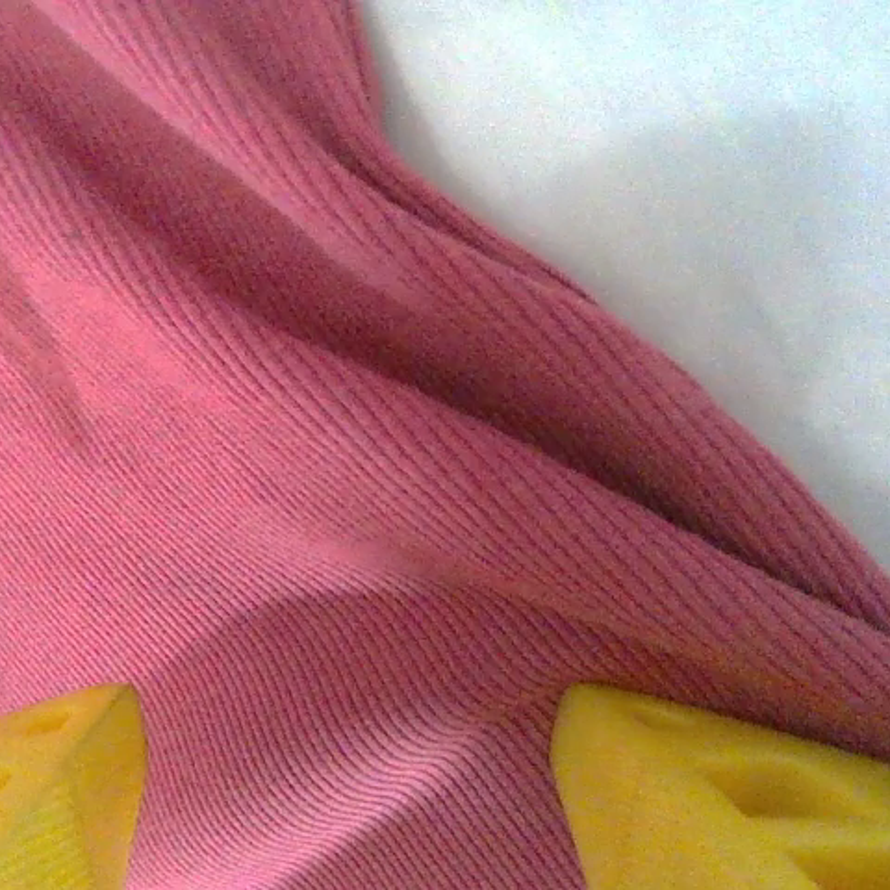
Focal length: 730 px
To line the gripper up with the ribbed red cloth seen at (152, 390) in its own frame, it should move 3 centimeters left and 3 centimeters up.
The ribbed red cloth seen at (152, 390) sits 5 centimeters from the gripper's fingertips.
